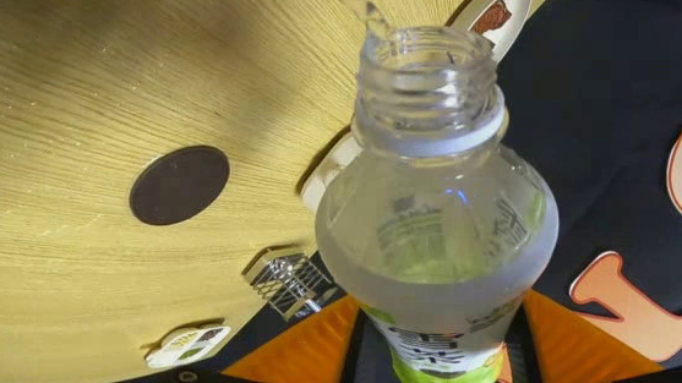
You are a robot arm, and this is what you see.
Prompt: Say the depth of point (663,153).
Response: Around 51.6 cm.

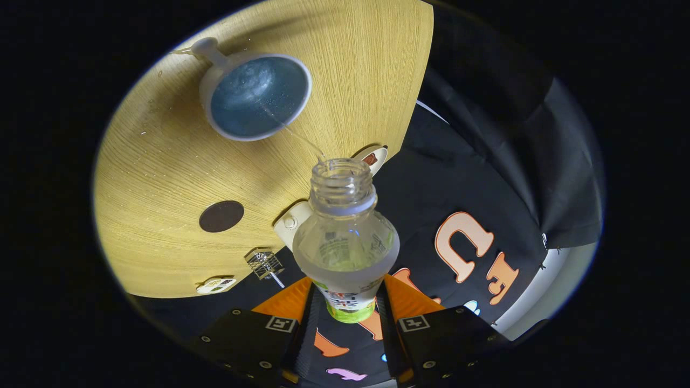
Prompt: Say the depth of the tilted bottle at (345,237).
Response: Around 8.5 cm.

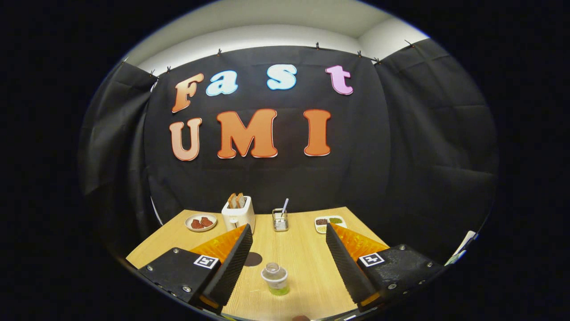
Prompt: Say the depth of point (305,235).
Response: Around 57.9 cm.

